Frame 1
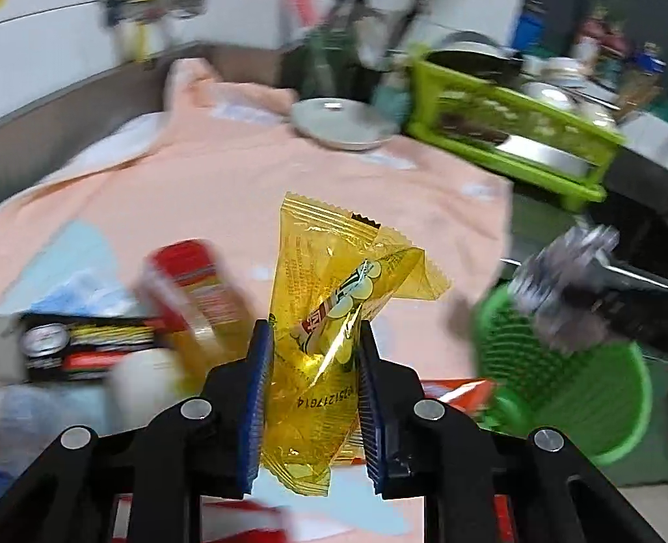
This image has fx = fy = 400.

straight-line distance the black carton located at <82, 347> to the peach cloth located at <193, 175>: 325 mm
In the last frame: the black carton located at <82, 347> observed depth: 216 mm
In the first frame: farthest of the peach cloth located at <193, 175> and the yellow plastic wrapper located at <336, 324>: the peach cloth
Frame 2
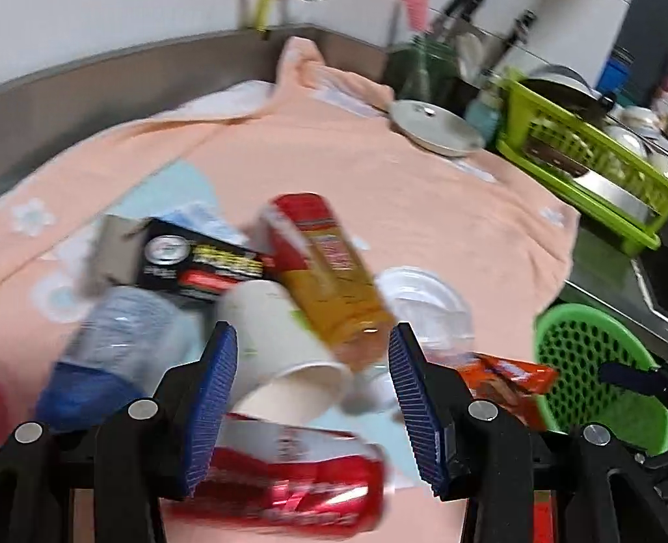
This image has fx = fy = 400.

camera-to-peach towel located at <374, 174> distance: 528 mm
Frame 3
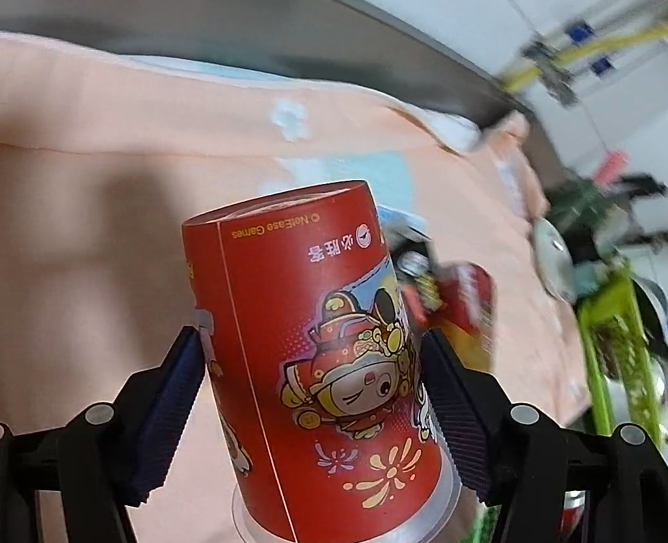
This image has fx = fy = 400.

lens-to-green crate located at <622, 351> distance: 649 mm
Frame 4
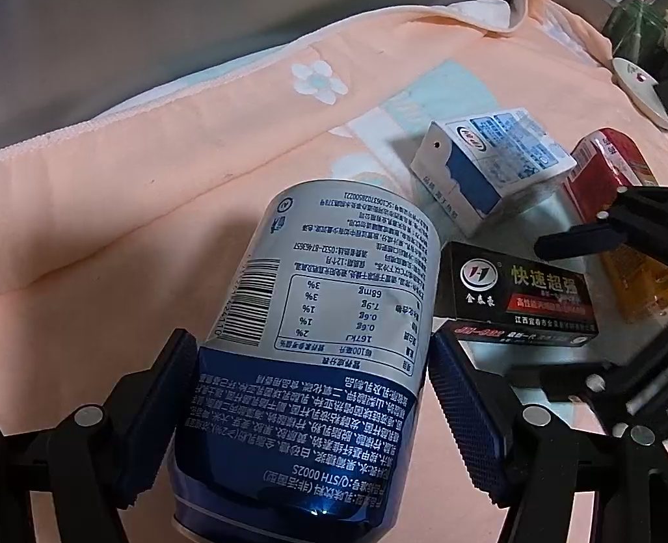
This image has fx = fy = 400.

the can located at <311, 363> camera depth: 93 mm
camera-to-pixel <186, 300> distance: 174 mm
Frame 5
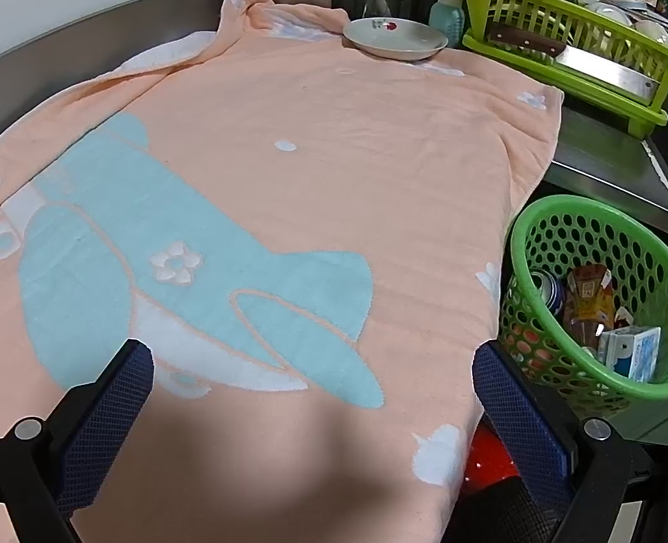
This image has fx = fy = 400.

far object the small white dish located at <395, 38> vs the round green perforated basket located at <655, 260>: the small white dish
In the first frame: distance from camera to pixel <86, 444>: 64 mm
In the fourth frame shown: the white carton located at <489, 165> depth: 211 mm
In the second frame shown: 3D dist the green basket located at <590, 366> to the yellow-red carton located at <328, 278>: 508 mm
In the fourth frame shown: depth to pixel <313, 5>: 267 mm
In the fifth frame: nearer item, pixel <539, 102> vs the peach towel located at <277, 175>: the peach towel located at <277, 175>
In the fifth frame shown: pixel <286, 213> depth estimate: 308 mm
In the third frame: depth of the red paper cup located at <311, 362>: 96 mm
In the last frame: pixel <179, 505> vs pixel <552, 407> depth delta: 81 mm
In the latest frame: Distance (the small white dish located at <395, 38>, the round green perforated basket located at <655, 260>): 552 mm
